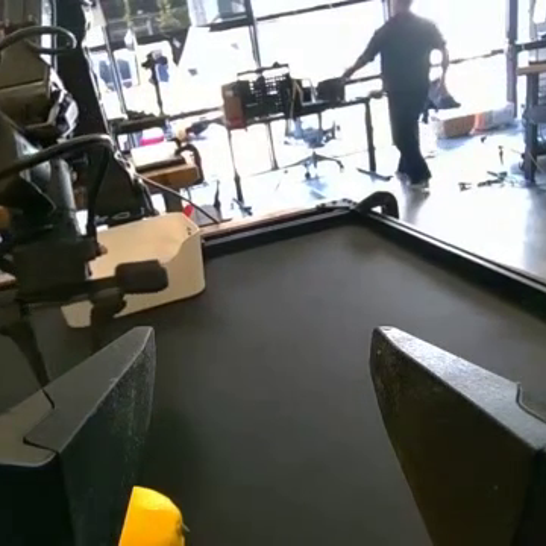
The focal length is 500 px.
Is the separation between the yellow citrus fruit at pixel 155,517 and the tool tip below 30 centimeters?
yep

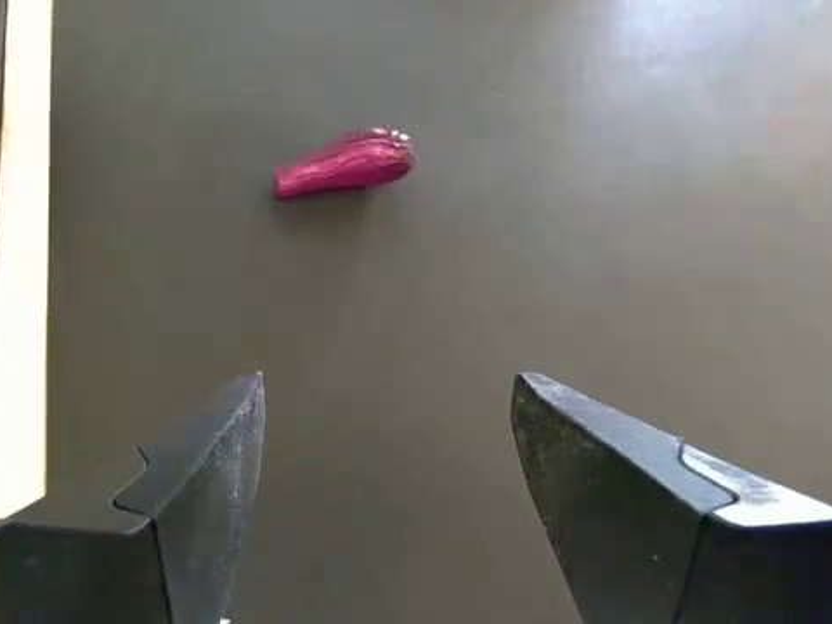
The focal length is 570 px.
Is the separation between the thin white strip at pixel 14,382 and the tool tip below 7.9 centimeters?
nope

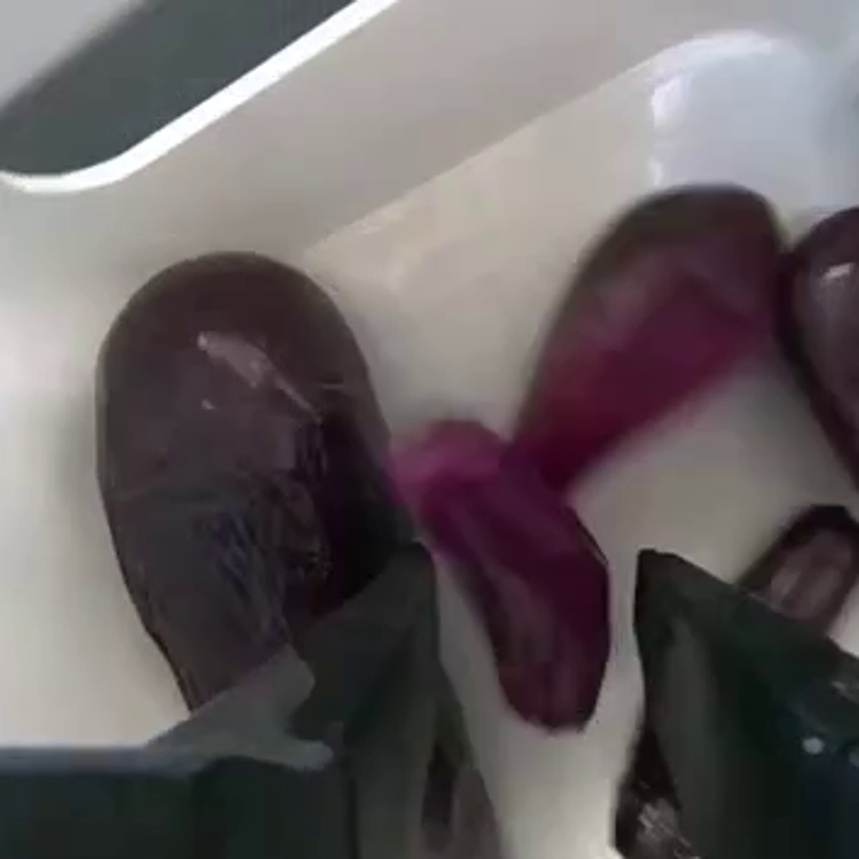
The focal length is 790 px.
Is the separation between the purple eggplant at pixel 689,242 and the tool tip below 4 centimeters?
nope

